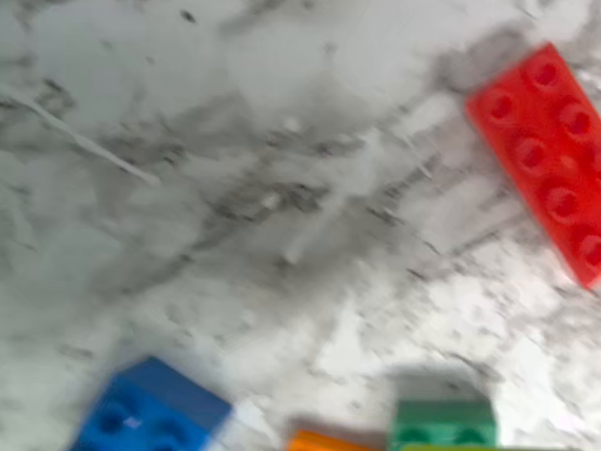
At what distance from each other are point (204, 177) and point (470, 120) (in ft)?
0.266

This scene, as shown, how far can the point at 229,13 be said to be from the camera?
178mm

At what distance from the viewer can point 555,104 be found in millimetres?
140

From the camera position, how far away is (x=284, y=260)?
7.07 inches

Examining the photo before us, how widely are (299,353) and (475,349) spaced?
0.053m

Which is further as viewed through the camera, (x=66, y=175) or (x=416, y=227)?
(x=66, y=175)

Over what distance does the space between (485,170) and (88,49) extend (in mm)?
121

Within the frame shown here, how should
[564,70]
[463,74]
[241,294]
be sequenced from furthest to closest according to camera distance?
[241,294] → [463,74] → [564,70]

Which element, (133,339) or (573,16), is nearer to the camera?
(573,16)

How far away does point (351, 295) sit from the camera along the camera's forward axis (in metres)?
0.176

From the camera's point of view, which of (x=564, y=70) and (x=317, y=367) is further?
(x=317, y=367)

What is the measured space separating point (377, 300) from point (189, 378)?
0.059 m

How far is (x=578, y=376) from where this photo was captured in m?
0.161

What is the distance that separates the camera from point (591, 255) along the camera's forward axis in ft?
0.462

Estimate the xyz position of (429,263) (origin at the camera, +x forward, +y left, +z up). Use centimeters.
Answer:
(17.0, -4.0, -1.1)

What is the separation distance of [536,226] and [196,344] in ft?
0.353

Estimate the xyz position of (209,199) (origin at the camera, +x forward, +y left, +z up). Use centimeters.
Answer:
(18.3, 2.4, 0.8)

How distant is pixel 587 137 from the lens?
136mm

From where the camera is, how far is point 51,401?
198mm

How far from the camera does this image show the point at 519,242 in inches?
6.41

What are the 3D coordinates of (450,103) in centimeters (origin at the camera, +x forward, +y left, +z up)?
(16.4, -4.5, 3.5)

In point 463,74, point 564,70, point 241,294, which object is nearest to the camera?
point 564,70
